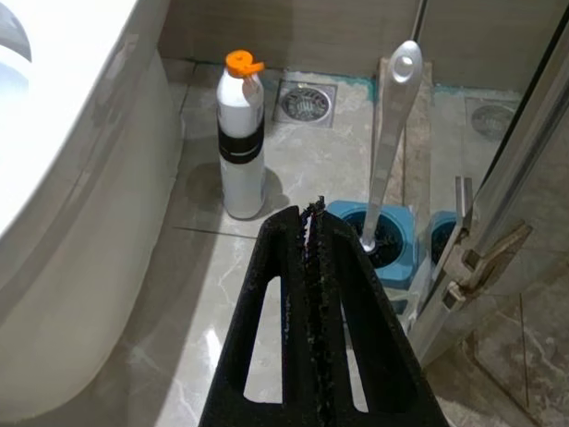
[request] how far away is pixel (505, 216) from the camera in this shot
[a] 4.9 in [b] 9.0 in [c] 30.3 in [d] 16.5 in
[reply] d
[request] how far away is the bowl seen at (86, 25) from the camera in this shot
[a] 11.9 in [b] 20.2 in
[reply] b
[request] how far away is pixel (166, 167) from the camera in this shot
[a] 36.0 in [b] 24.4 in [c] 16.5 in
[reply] a
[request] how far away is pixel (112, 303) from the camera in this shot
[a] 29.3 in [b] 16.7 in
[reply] a
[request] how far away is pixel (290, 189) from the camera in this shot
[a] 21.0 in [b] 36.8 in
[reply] b
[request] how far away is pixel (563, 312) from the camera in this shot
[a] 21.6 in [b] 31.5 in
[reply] b
